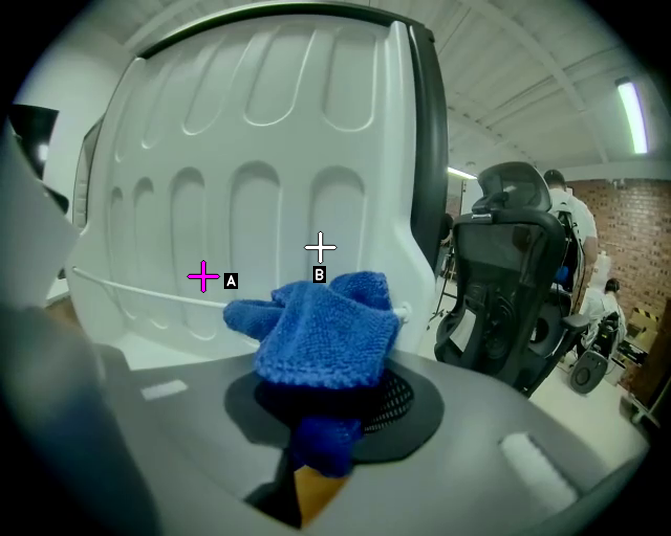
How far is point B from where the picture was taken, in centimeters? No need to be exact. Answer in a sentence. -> Its depth is about 11 centimetres.
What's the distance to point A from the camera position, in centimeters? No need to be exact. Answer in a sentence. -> I'd estimate 10 centimetres.
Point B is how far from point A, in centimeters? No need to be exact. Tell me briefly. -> Just about 9 centimetres.
